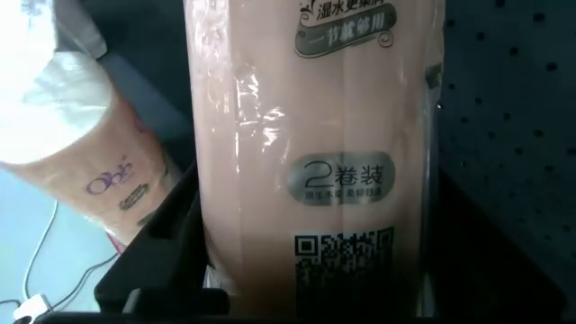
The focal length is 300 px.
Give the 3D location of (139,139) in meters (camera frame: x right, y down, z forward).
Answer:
(-0.091, -0.014, 0.183)

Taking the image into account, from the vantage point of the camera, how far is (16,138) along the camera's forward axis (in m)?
0.129

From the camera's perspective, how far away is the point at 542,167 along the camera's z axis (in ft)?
0.813

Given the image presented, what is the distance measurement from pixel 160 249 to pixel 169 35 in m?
0.520

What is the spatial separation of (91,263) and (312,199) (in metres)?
0.349

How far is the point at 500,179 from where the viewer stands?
0.280m

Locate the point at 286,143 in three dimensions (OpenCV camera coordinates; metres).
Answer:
(0.000, -0.004, 0.069)

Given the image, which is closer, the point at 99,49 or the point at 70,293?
the point at 70,293

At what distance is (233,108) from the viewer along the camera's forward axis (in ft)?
0.233

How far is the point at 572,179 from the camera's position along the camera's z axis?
0.235m

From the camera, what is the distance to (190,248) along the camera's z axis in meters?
0.078

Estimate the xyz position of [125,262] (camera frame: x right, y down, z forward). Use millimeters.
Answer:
(-39, 24, 71)

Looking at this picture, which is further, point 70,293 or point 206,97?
point 70,293

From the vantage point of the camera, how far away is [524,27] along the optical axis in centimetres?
20.7

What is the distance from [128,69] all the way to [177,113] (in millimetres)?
140

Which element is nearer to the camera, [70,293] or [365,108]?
[365,108]

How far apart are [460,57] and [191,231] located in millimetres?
270

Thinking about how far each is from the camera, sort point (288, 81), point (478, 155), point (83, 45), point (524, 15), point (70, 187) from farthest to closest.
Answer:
point (83, 45) > point (478, 155) > point (524, 15) > point (70, 187) > point (288, 81)

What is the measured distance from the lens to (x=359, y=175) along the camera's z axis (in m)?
0.071

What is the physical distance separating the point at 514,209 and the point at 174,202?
1.060 feet

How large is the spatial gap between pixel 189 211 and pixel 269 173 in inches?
1.26

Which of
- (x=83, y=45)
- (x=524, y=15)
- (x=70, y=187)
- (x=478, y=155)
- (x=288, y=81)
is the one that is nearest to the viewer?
(x=288, y=81)

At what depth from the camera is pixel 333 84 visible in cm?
6.7
